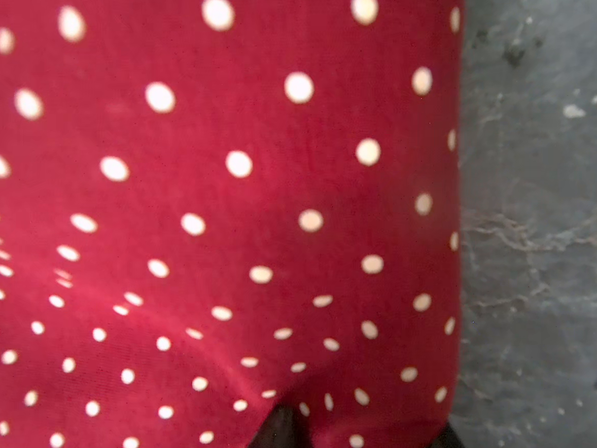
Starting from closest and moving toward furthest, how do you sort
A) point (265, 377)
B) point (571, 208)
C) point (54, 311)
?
point (571, 208), point (265, 377), point (54, 311)

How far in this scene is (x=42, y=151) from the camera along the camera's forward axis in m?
0.07

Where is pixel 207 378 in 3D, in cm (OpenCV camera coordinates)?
(-2.4, 4.0, 10.1)

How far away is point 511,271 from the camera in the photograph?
0.07 m

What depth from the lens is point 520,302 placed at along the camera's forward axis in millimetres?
74

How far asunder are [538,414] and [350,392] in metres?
0.05

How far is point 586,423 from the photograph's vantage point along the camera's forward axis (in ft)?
0.23

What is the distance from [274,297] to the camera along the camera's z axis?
7.6cm

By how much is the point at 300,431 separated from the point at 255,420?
0.02 meters

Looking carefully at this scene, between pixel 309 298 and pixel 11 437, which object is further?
pixel 11 437

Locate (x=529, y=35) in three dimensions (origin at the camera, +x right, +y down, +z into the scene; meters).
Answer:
(0.048, -0.036, 0.064)

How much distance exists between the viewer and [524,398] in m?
0.08

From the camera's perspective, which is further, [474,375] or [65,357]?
[65,357]

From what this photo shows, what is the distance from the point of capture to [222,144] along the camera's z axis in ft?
0.21

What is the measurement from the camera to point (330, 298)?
0.238 feet

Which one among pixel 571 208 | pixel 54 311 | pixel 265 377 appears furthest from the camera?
pixel 54 311

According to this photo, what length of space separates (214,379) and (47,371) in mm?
53

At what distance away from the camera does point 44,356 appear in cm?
11.6

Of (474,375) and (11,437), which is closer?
(474,375)

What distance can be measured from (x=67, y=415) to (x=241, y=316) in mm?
75

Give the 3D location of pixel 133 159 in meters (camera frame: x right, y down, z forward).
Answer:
(-0.028, -0.011, 0.067)
